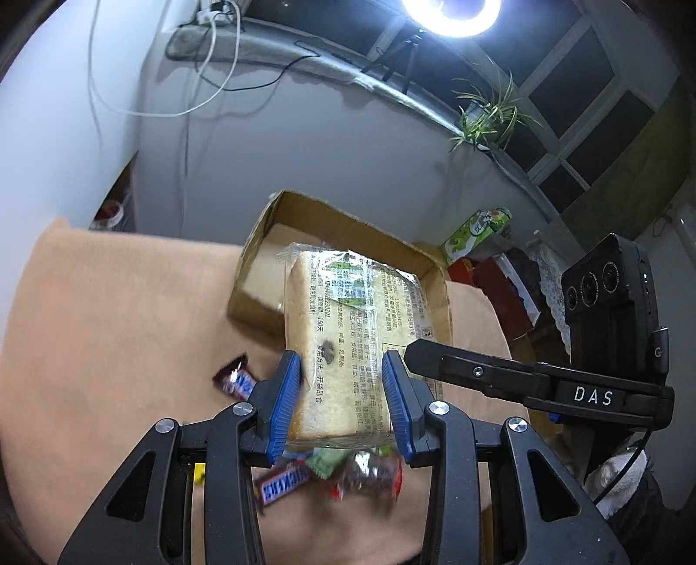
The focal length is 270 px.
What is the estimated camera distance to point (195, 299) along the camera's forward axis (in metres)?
0.25

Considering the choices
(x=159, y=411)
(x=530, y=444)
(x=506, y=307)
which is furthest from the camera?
(x=506, y=307)

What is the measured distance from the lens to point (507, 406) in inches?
15.46

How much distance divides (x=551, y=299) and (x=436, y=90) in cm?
113.6

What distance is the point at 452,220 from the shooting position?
91.8 cm

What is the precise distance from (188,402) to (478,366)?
231 millimetres

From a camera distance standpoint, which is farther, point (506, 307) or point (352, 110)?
point (506, 307)

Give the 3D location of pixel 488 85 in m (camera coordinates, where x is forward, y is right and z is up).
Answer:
(1.046, 0.851, 1.194)

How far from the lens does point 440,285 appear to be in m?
0.37

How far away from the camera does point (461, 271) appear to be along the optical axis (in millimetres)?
924

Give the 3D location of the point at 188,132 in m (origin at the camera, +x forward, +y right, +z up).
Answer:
(0.480, -0.370, 0.376)

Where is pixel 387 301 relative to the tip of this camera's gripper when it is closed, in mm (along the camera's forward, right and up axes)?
(11, 24, 28)

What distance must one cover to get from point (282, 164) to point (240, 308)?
52.0cm

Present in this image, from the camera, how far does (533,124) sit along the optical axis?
1222 millimetres

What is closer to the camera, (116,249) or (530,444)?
(530,444)

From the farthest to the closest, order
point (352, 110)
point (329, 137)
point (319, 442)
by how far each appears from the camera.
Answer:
point (329, 137)
point (352, 110)
point (319, 442)

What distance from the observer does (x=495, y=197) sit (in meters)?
0.83

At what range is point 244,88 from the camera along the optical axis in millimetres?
429

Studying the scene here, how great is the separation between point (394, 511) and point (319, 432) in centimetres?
23.1

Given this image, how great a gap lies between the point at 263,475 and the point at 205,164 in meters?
0.68

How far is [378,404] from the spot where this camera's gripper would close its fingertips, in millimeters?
30

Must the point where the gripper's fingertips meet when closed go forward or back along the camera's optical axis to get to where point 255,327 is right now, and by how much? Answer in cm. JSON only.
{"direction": "forward", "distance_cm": 13.8}

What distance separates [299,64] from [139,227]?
0.68 meters

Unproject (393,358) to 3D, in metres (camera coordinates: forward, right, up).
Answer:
(0.109, 0.021, -0.029)

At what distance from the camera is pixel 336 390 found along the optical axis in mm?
110

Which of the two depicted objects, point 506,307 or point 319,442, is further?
point 506,307

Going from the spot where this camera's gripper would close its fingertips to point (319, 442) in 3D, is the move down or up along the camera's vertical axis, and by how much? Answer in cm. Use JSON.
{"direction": "down", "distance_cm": 3.3}
